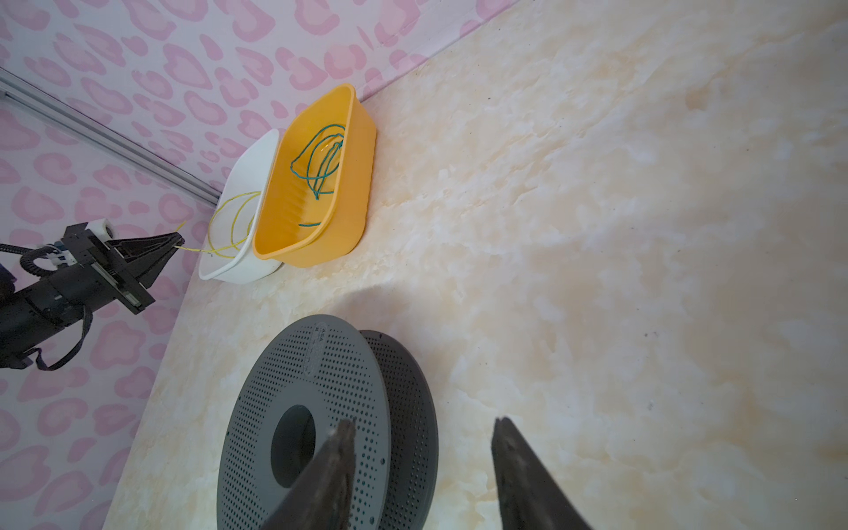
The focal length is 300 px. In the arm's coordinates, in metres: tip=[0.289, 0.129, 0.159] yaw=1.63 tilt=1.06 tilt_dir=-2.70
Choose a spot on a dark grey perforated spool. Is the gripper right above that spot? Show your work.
Dark grey perforated spool: at (404, 510)
Spot straight below the gripper: (539, 430)
Error right in the image ≈ -0.109 m
Error up in the image ≈ -0.052 m
Image right, in the arm's axes = (cos(yaw), sin(yaw)) = (cos(1.63), sin(1.63)) = (-0.059, 0.998)
Image up, in the arm's axes = (-sin(yaw), cos(yaw)) = (-0.998, -0.059)
Move = error right × image right + error up × image up = -0.109 × (-0.059, 0.998) + (-0.052) × (-0.998, -0.059) = (0.058, -0.106) m
New position = tip + move = (0.289, 0.129) + (0.058, -0.106) = (0.347, 0.023) m
Length of the move = √(0.058² + (-0.106)²) = 0.121 m
Lined up (within 0.02 m)? 0.121 ≥ 0.02, so no
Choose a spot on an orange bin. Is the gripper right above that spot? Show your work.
Orange bin: at (316, 251)
Spot straight below the gripper: (539, 430)
Error right in the image ≈ -0.219 m
Error up in the image ≈ 0.182 m
Image right, in the arm's axes = (cos(yaw), sin(yaw)) = (cos(1.63), sin(1.63)) = (-0.059, 0.998)
Image up, in the arm's axes = (-sin(yaw), cos(yaw)) = (-0.998, -0.059)
Move = error right × image right + error up × image up = -0.219 × (-0.059, 0.998) + 0.182 × (-0.998, -0.059) = (-0.169, -0.229) m
New position = tip + move = (0.289, 0.129) + (-0.169, -0.229) = (0.120, -0.100) m
Length of the move = √((-0.169)² + (-0.229)²) = 0.285 m
Lined up (within 0.02 m)? 0.285 ≥ 0.02, so no
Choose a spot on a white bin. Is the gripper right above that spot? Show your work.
White bin: at (243, 269)
Spot straight below the gripper: (539, 430)
Error right in the image ≈ -0.375 m
Error up in the image ≈ 0.200 m
Image right, in the arm's axes = (cos(yaw), sin(yaw)) = (cos(1.63), sin(1.63)) = (-0.059, 0.998)
Image up, in the arm's axes = (-sin(yaw), cos(yaw)) = (-0.998, -0.059)
Move = error right × image right + error up × image up = -0.375 × (-0.059, 0.998) + 0.200 × (-0.998, -0.059) = (-0.177, -0.386) m
New position = tip + move = (0.289, 0.129) + (-0.177, -0.386) = (0.112, -0.257) m
Length of the move = √((-0.177)² + (-0.386)²) = 0.425 m
Lined up (within 0.02 m)? 0.425 ≥ 0.02, so no
